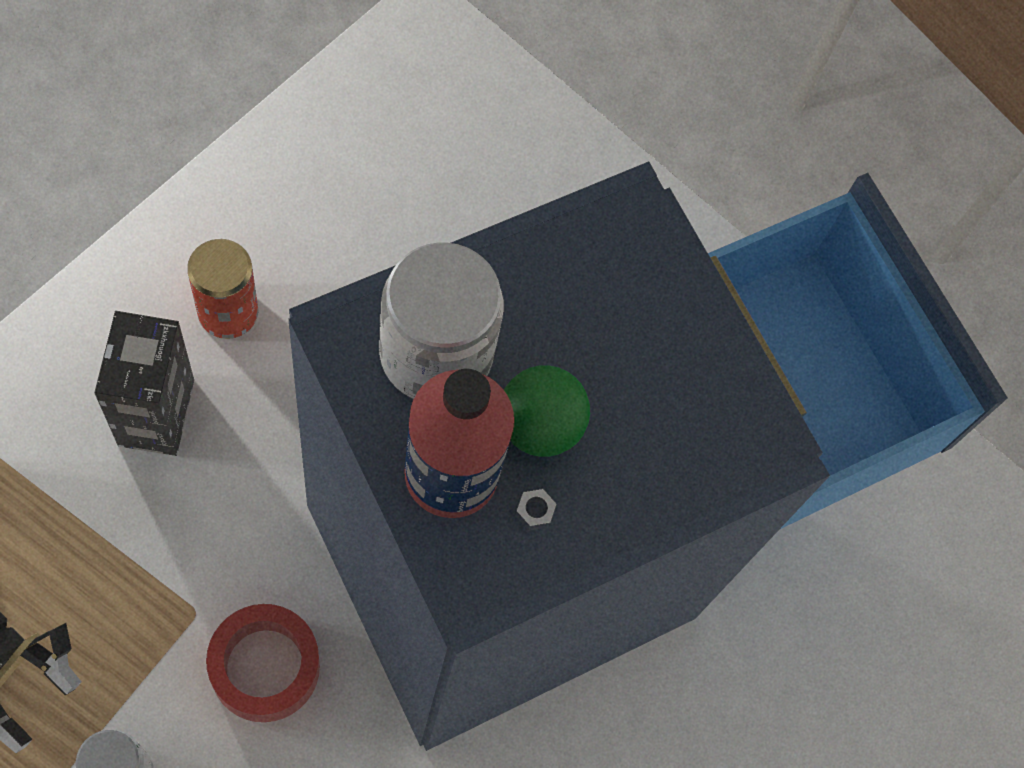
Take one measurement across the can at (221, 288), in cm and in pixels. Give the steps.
Physical size ≈ 6.3 cm
Edges: (193, 295), (254, 282)
Apparent size = √((254 - 193)² + (295 - 282)²) = 62 px
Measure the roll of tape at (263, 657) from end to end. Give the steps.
Physical size ≈ 11.5 cm
Edges: (263, 604), (263, 721)
Apparent size = 721 - 604 = 117 px
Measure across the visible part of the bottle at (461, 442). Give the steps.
Physical size ≈ 6.6 cm
Edges: (408, 437), (507, 448)
Apparent size = √((507 - 408)² + (448 - 437)²) = 100 px
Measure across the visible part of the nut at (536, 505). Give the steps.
Physical size ≈ 3.2 cm
Edges: (528, 530), (542, 489)
Apparent size = √((542 - 528)² + (530 - 489)²) = 43 px
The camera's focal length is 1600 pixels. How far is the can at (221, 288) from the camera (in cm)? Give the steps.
Depth = focal length × physical size / apparent size = 1600 × 6.3 / 62 = 162.6 cm
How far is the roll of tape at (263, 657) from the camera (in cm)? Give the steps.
Depth = focal length × physical size / apparent size = 1600 × 11.5 / 117 = 157.3 cm
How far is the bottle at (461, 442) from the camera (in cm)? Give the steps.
Depth = focal length × physical size / apparent size = 1600 × 6.6 / 100 = 105.6 cm
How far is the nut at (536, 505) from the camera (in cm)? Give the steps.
Depth = focal length × physical size / apparent size = 1600 × 3.2 / 43 = 119.1 cm
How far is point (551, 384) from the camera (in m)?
1.140
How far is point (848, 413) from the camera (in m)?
1.582
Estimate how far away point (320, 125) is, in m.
1.845
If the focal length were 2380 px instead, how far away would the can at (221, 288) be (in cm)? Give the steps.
Depth = focal length × physical size / apparent size = 2380 × 6.3 / 62 = 241.8 cm
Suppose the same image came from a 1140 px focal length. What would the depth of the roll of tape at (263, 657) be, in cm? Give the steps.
Depth = focal length × physical size / apparent size = 1140 × 11.5 / 117 = 112.1 cm
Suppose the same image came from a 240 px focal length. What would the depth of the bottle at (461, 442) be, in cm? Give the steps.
Depth = focal length × physical size / apparent size = 240 × 6.6 / 100 = 15.8 cm
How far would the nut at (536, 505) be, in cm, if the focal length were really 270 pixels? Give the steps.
Depth = focal length × physical size / apparent size = 270 × 3.2 / 43 = 20.1 cm
